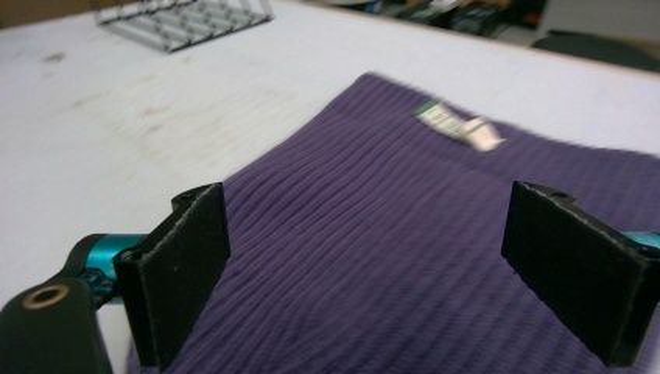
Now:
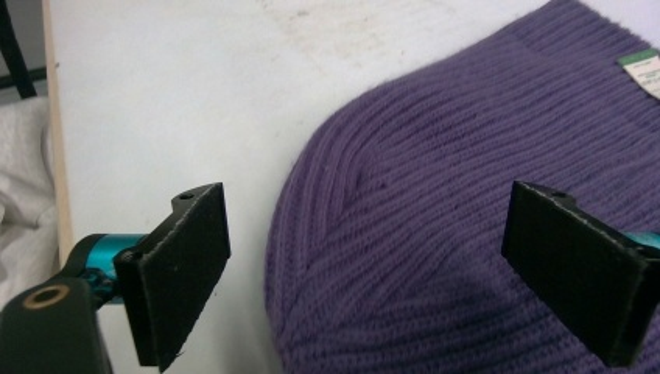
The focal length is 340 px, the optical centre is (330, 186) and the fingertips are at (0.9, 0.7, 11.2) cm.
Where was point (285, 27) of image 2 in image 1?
[139, 144]
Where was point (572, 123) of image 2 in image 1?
[391, 169]
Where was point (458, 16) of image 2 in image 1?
[296, 101]
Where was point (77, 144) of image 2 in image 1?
out of view
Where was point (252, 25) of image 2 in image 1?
[104, 150]
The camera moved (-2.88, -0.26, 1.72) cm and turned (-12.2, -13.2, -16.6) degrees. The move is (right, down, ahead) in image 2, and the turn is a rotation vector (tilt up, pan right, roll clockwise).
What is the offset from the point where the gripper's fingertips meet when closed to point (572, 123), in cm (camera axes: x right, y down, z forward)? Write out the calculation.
Same point in image 1: (391, 169)
Lens distortion: small
Corrected for the turn = (391, 169) rotated by (12.2, 13.2, 16.6) degrees = (493, 124)
Parallax in x = 493 - 572 = -79 px
Pixels from centre = 493 - 330 = 163 px
Depth = (focal length × move right - pixels from centre × move ahead) / parallax = (340 × (-2.88) - 163 × 1.72) / (-79) = (-979.2 - 280.36) / (-79) = -1259.56 / (-79) = 15.9 cm
Right of the camera ≈ 11.5 cm
Down from the camera ≈ -3.0 cm
From the fingertips = (right, down, depth) - fingertips = (11.5, -3.0, 15.9) - (0.9, 0.7, 11.2) = (10.6, -3.7, 4.7) cm
Would the fingertips close on that exact spot? no
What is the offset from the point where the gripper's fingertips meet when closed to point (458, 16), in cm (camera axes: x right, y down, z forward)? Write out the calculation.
Same point in image 1: (296, 101)
Lens distortion: small
Corrected for the turn = (296, 101) rotated by (12.2, 13.2, 16.6) degrees = (414, 22)
Parallax in x = 414 - 458 = -44 px
Pixels from centre = 414 - 330 = 84 px
Depth = (focal length × move right - pixels from centre × move ahead) / parallax = (340 × (-2.88) - 84 × 1.72) / (-44) = (-979.2 - 144.48) / (-44) = -1123.68 / (-44) = 25.5 cm
Right of the camera ≈ 9.7 cm
Down from the camera ≈ -12.9 cm
From the fingertips = (right, down, depth) - fingertips = (9.7, -12.9, 25.5) - (0.9, 0.7, 11.2) = (8.8, -13.6, 14.3) cm
Would the fingertips close on that exact spot? no
